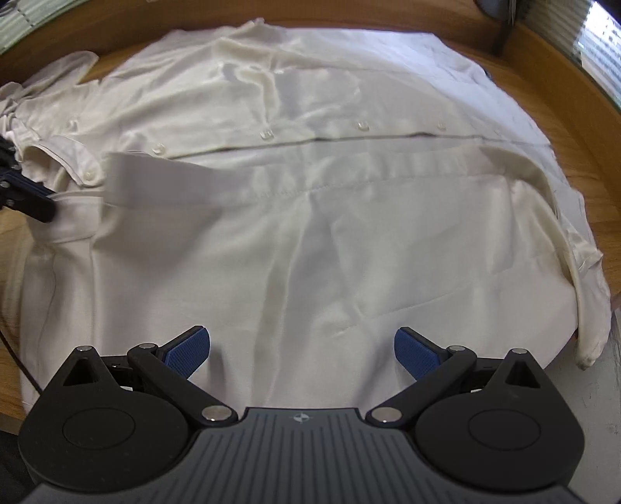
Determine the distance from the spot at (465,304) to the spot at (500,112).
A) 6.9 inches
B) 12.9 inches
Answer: B)
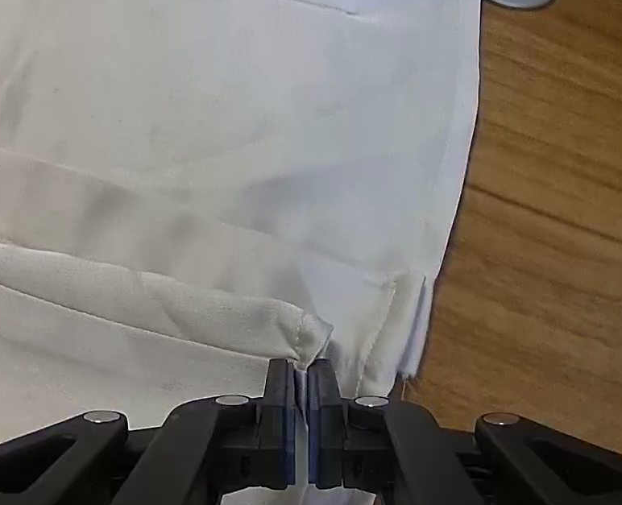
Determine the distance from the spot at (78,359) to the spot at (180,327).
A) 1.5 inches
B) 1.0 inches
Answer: A)
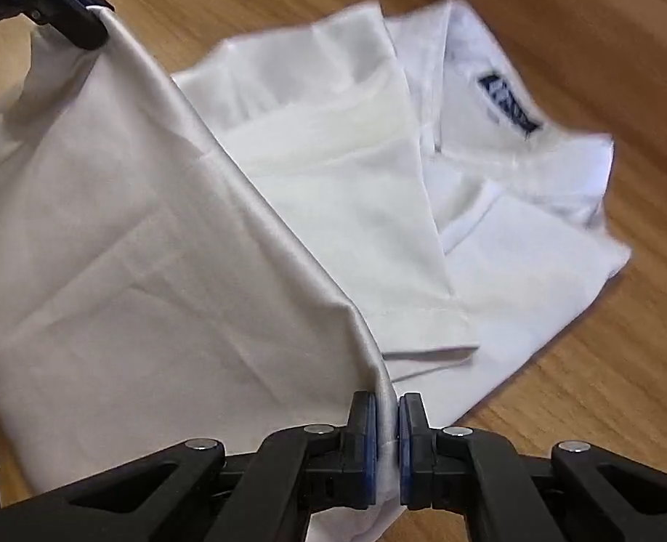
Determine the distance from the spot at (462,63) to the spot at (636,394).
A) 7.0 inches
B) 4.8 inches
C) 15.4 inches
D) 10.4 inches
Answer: D)
